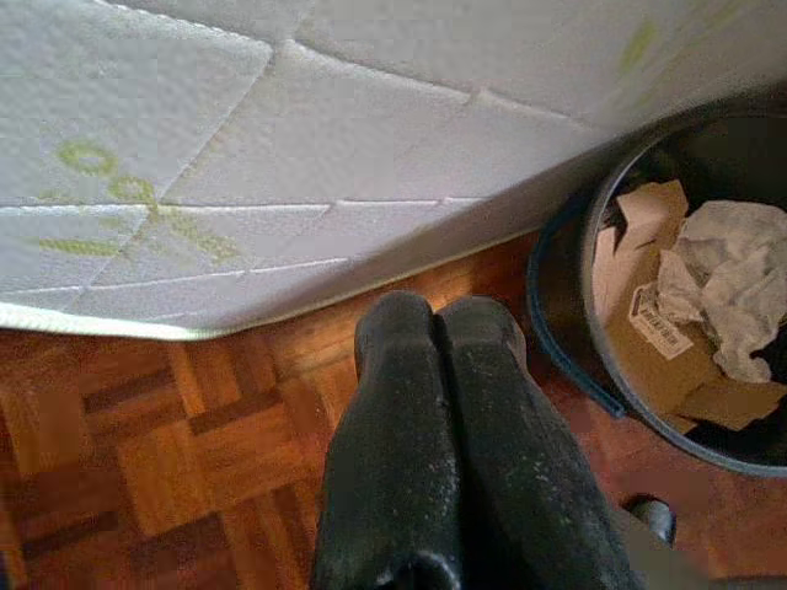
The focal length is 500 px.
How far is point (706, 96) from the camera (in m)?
0.350
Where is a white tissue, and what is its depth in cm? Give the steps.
Pixel: (722, 275)
Edge pixels: (722, 200), (722, 368)
Apparent size = 368 - 200 = 168 px
Real size ≈ 16.8 cm
Distance from the camera = focal length * real size / apparent size = 500 * 16.8 / 168 = 50.0 cm
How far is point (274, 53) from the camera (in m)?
0.130
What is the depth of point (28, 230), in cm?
17.8
